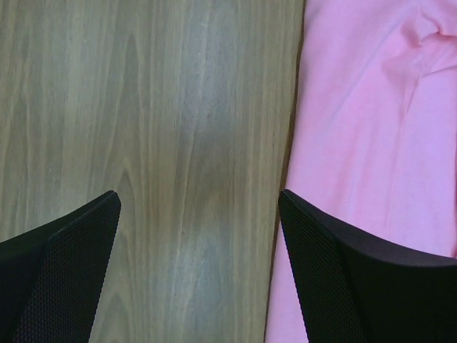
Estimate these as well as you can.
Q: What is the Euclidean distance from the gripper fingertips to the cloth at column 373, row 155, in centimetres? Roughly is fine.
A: The fingertips are 17 cm from the cloth at column 373, row 155.
